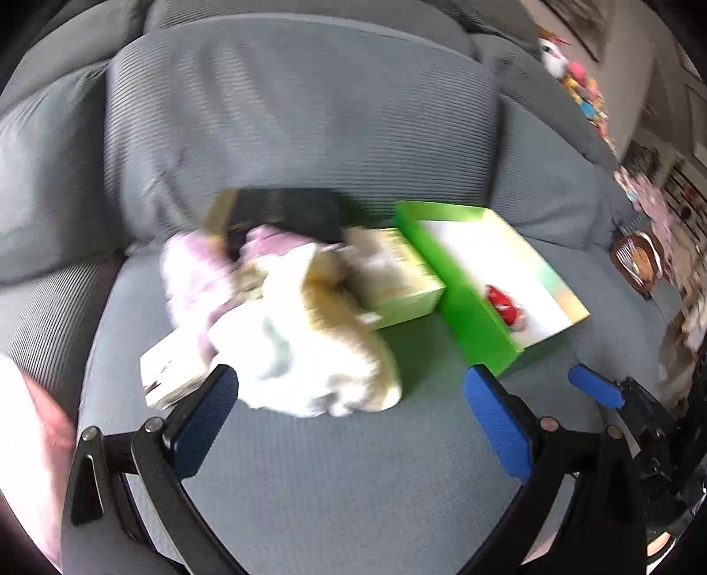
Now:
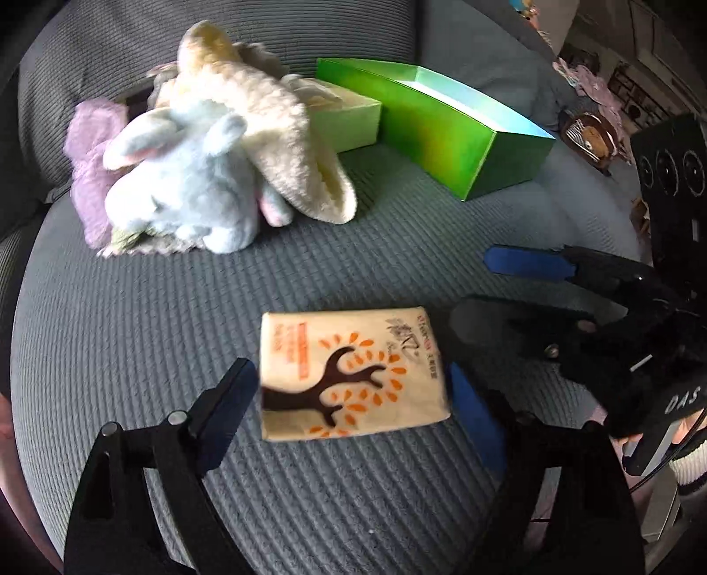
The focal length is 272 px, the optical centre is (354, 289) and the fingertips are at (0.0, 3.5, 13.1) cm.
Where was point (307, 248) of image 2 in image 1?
[353, 428]
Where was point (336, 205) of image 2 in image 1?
[381, 399]
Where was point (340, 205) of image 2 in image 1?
[384, 398]
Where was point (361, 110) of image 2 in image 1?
[421, 295]
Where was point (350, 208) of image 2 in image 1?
[393, 399]
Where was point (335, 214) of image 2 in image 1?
[380, 403]
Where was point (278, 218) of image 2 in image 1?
[339, 413]
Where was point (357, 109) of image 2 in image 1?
[419, 294]
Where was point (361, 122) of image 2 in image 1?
[419, 305]
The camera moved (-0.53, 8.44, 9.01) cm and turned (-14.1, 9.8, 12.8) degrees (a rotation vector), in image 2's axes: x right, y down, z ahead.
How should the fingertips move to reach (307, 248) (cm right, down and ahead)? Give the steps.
Match in image 1: (353, 428)
Lens distortion: too large to triangulate
Depth ≈ 14.2 cm
Right of the camera = (x - centre x) · depth / focal length = (307 - 354) · 14.2 / 272 = -2.5 cm
Down from the camera = (y - centre y) · depth / focal length = (248 - 289) · 14.2 / 272 = -2.1 cm
Offset = (right, down, depth) - fingertips = (-2.5, -2.1, 14.2) - (0.0, 3.5, 13.1) = (-2.5, -5.6, 1.1) cm
Between the fingers? no
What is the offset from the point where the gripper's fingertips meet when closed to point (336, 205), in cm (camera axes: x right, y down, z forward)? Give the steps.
Match in image 1: (381, 399)
Lens distortion: too large to triangulate
Depth ≈ 15.1 cm
Right of the camera = (x - centre x) · depth / focal length = (336 - 354) · 15.1 / 272 = -1.0 cm
Down from the camera = (y - centre y) · depth / focal length = (205 - 289) · 15.1 / 272 = -4.7 cm
Offset = (right, down, depth) - fingertips = (-1.0, -4.7, 15.1) - (0.0, 3.5, 13.1) = (-1.0, -8.2, 2.0) cm
Between the fingers? no
